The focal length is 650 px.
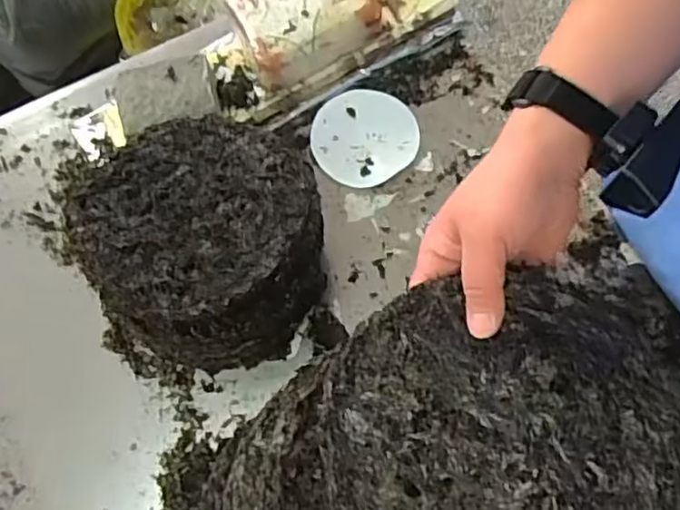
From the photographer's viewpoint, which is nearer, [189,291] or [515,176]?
[515,176]

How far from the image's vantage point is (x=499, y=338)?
1.233ft

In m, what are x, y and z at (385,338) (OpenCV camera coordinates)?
(0.026, 0.048, 0.373)

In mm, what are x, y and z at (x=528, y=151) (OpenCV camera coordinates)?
(106, -59, 365)

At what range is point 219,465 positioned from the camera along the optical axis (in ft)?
1.75

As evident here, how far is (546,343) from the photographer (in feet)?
1.23

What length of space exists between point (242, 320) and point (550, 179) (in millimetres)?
284

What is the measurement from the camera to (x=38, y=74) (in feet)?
3.14

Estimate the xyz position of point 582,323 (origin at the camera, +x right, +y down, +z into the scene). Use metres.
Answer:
(0.142, 0.040, 0.378)

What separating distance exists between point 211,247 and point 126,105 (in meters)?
0.23

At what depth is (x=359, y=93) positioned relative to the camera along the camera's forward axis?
0.73 m

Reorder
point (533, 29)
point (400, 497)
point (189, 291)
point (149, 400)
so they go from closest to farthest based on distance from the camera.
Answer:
1. point (400, 497)
2. point (189, 291)
3. point (149, 400)
4. point (533, 29)

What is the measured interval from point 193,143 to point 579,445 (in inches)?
15.62

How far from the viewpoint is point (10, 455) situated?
618mm

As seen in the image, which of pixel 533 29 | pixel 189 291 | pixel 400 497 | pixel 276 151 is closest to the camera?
pixel 400 497

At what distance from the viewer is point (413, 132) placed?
2.365 ft

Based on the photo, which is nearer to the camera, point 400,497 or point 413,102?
point 400,497

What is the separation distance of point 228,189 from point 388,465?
11.34 inches

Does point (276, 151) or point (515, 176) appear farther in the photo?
point (276, 151)

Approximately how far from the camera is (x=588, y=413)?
1.183ft

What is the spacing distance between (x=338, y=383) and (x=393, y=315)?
0.167 ft

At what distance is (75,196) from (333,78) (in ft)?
1.04

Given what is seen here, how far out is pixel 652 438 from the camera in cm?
35.6
